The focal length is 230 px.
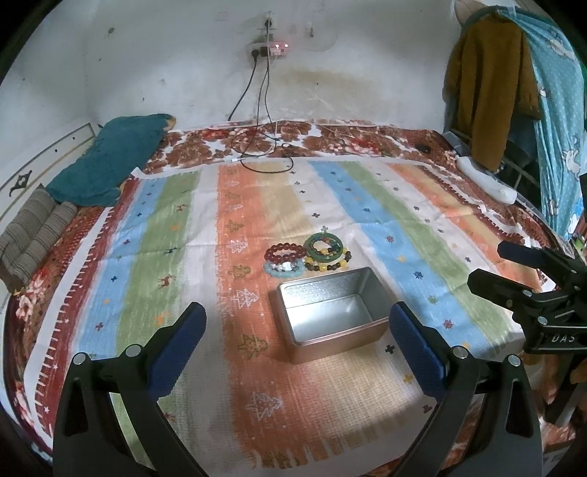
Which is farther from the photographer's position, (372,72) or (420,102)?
(420,102)

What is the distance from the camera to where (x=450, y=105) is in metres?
1.017

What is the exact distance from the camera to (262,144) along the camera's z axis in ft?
2.858

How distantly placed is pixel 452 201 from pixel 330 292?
2.175ft

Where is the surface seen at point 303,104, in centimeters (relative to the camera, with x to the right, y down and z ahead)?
(3.1, -69.1, 97.9)

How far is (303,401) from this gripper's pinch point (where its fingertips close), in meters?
0.186

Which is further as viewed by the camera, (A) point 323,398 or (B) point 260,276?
(B) point 260,276

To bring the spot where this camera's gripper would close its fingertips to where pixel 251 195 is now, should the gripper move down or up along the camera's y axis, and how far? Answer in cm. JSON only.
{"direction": "up", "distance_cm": 16.1}

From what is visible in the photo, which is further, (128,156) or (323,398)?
(128,156)

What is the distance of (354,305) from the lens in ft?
1.126

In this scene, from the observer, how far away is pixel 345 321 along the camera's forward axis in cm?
32.3

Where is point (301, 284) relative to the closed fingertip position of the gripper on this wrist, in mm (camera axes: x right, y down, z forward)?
(6, 23, 172)

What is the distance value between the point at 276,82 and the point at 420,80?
863 mm

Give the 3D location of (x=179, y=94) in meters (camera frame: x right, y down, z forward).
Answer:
(-0.564, -0.707, 0.801)

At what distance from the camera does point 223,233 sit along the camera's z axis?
1.508ft

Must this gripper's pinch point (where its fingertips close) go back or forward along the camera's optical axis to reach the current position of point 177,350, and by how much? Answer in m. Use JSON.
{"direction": "back", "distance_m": 0.054}

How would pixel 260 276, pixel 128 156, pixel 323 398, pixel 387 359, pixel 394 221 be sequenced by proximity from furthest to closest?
pixel 128 156 → pixel 394 221 → pixel 260 276 → pixel 387 359 → pixel 323 398

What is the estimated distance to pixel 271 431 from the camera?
19.1cm

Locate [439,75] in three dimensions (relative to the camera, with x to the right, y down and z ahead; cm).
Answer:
(88.6, -103.8, 90.0)

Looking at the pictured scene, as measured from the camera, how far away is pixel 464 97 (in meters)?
0.830

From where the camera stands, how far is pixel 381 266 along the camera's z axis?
0.414 metres

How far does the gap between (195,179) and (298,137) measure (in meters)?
0.516

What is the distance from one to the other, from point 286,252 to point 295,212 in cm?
13.9

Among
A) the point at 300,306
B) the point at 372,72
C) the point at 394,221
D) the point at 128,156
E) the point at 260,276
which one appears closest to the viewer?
the point at 300,306

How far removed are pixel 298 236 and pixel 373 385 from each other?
12.78 inches

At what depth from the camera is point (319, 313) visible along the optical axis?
1.086ft

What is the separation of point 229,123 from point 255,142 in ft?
0.756
